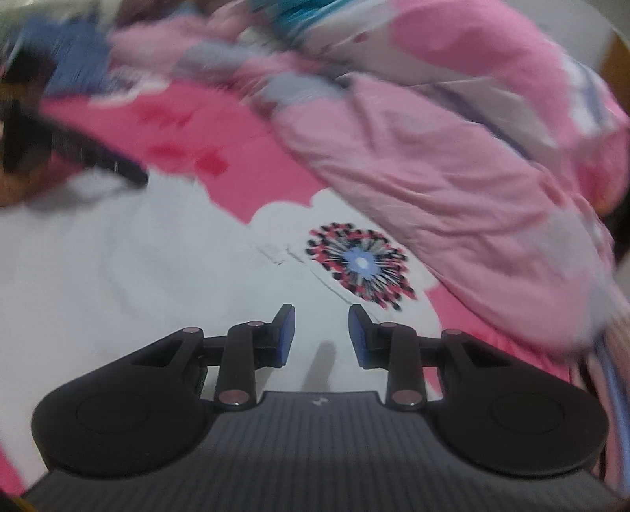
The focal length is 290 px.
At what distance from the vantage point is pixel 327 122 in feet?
1.519

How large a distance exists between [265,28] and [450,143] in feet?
1.911

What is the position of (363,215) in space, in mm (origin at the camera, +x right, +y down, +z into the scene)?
(58, -40, 396)

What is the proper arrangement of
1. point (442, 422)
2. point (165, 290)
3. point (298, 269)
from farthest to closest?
point (298, 269), point (165, 290), point (442, 422)

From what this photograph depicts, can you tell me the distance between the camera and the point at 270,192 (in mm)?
363

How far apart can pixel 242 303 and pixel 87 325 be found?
0.115 m

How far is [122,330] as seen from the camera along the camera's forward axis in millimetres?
154

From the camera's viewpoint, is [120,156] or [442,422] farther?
[120,156]

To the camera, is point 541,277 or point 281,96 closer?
point 541,277

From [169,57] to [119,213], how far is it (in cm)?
52.6

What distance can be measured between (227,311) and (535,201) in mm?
419

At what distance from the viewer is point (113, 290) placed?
0.170 meters

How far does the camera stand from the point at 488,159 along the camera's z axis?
0.379 m

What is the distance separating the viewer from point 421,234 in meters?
0.370

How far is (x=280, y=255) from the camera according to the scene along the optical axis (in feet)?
0.828

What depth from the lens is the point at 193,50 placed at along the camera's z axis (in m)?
0.521

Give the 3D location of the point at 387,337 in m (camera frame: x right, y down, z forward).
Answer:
(0.023, 0.031, 0.095)
